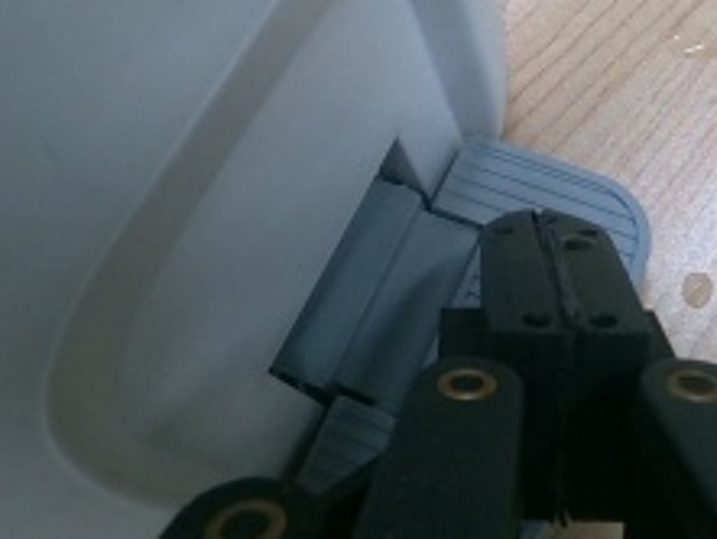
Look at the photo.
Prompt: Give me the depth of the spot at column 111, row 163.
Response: That's 6 cm.

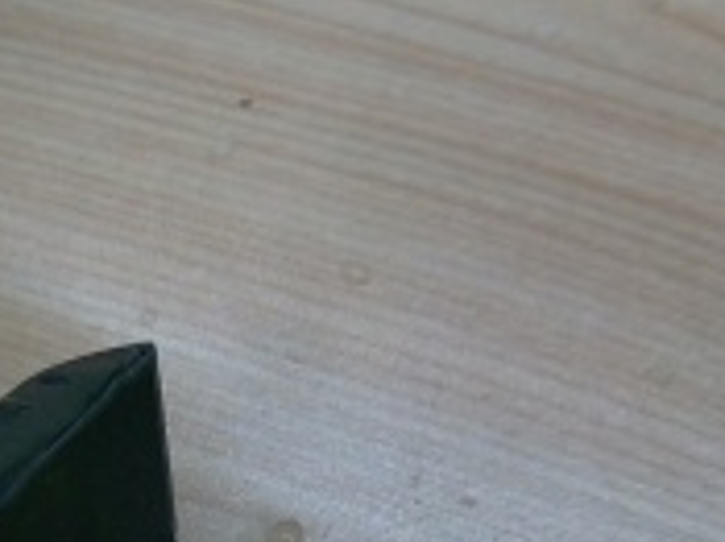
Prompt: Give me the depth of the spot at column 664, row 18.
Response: That's 15 cm.

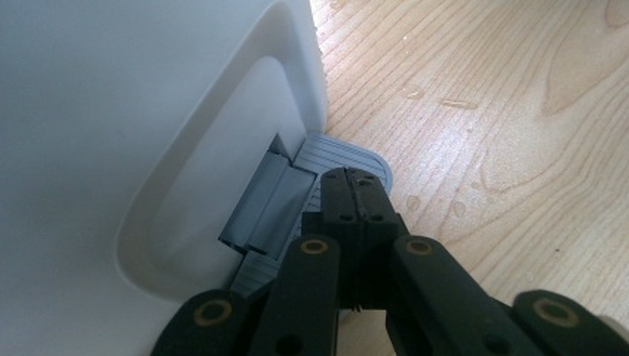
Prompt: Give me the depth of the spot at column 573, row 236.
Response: That's 11 cm.

